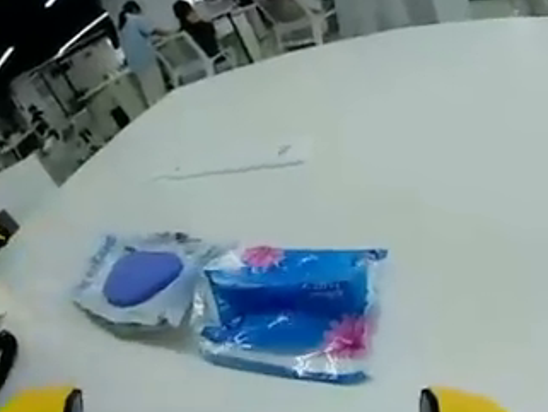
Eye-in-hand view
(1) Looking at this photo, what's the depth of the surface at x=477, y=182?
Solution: about 29.4 centimetres
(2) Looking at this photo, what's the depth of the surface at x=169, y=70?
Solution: about 314.7 centimetres
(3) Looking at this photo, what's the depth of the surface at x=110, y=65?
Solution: about 492.5 centimetres
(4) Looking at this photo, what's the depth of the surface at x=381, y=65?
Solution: about 62.2 centimetres
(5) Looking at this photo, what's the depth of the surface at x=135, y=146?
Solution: about 82.9 centimetres
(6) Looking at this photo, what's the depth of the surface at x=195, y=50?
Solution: about 284.6 centimetres
